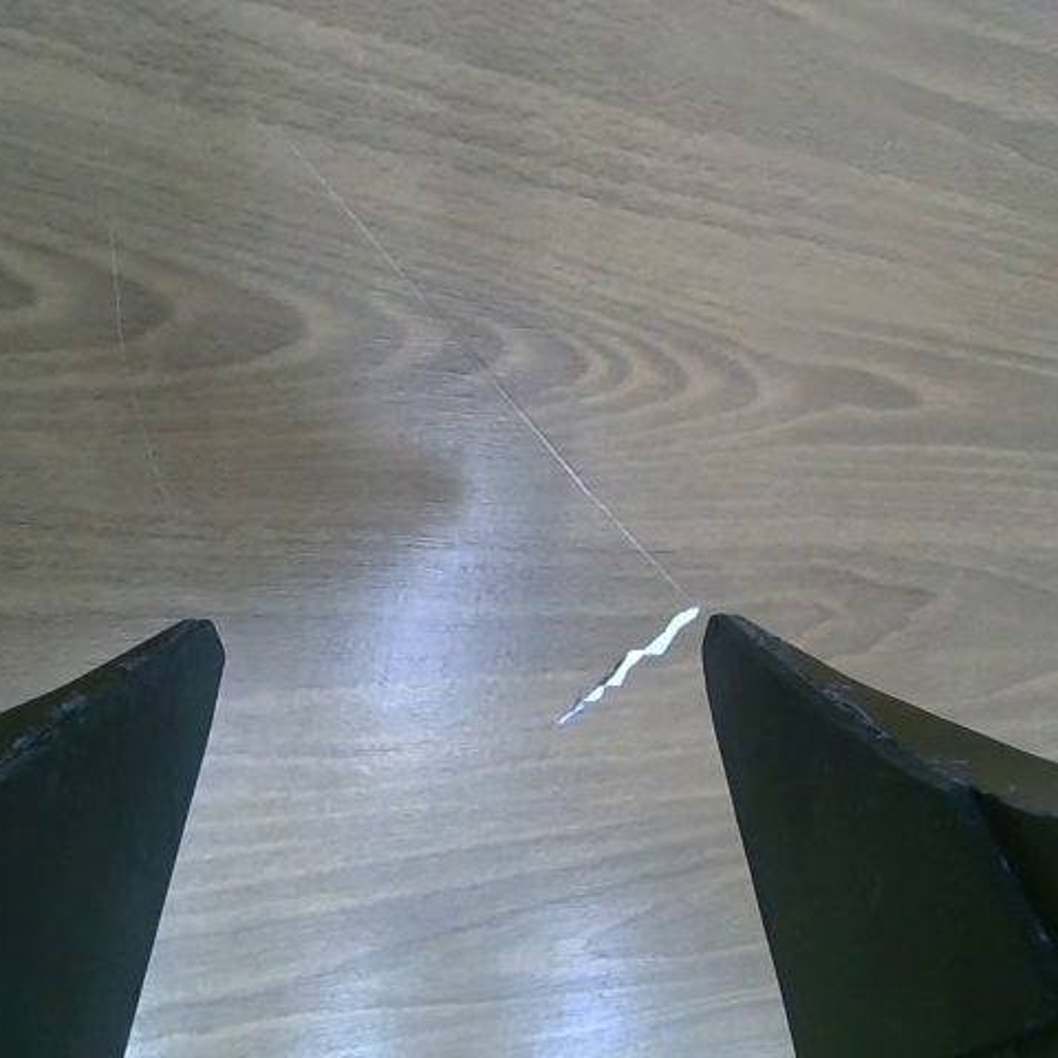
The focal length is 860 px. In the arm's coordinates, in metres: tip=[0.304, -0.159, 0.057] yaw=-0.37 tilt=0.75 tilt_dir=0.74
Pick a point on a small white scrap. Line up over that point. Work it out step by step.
Small white scrap: pixel (684, 618)
Going straight down, the gripper lands at: (377, 558)
Gap right in the image ≈ 0.085 m
Gap up in the image ≈ -0.026 m
Image right, in the arm's axes = (cos(yaw), sin(yaw)) = (cos(-0.37), sin(-0.37)) = (0.932, -0.362)
Image up, in the arm's axes = (-sin(yaw), cos(yaw)) = (0.362, 0.932)
Move = gap right × image right + gap up × image up = 0.085 × (0.932, -0.362) + (-0.026) × (0.362, 0.932) = (0.070, -0.055) m
Target = tip + move = (0.304, -0.159) + (0.070, -0.055) = (0.374, -0.214) m
Distance to move = √(0.070² + (-0.055)²) = 0.089 m
Lined up to begin with (within 0.02 m)? 0.089 ≥ 0.02, so no
